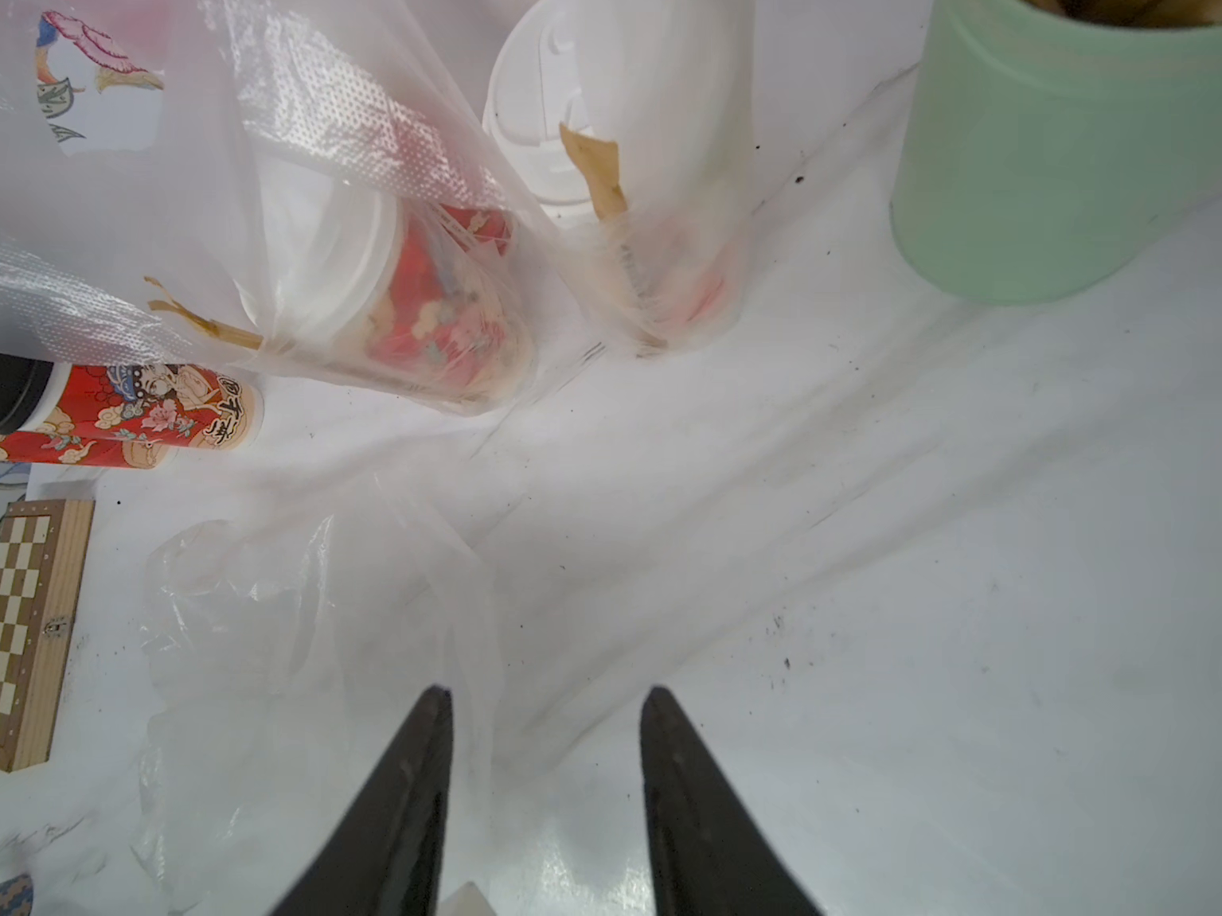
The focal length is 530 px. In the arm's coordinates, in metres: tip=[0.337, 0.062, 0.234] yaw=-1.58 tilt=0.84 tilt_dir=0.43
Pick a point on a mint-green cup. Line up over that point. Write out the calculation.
Mint-green cup: at (1077, 125)
Spot straight below the gripper: (720, 630)
Offset right in the image ≈ 0.138 m
Offset up in the image ≈ 0.153 m
Image right, in the arm's axes = (cos(yaw), sin(yaw)) = (cos(-1.58), sin(-1.58)) = (-0.009, -1.000)
Image up, in the arm's axes = (-sin(yaw), cos(yaw)) = (1.000, -0.009)
Move = offset right × image right + offset up × image up = 0.138 × (-0.009, -1.000) + 0.153 × (1.000, -0.009) = (0.152, -0.139) m
Target = tip + move = (0.337, 0.062) + (0.152, -0.139) = (0.489, -0.077) m
Distance to move = √(0.152² + (-0.139)²) = 0.206 m
Already lined up (within 0.02 m)? 0.206 ≥ 0.02, so no
